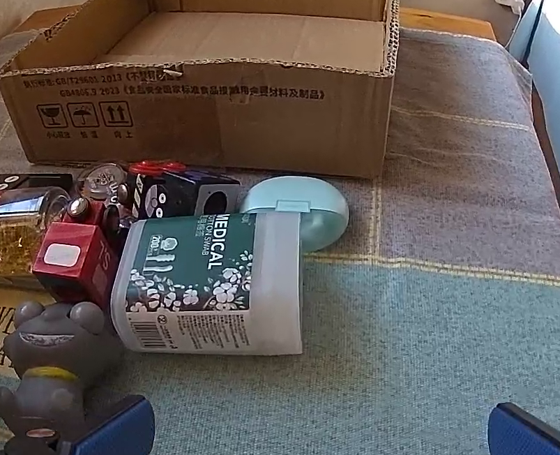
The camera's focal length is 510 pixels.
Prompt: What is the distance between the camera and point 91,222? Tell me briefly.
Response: Point 91,222 appears at a camera distance of 24.1cm.

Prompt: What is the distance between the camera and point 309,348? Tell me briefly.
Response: Point 309,348 appears at a camera distance of 24.1cm.

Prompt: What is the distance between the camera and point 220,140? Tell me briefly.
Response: Point 220,140 appears at a camera distance of 31.3cm.

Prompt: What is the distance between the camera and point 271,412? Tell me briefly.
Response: Point 271,412 appears at a camera distance of 21.8cm.

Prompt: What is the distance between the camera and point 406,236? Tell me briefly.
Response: Point 406,236 appears at a camera distance of 29.0cm.

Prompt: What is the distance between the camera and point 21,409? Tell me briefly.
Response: Point 21,409 appears at a camera distance of 18.3cm.

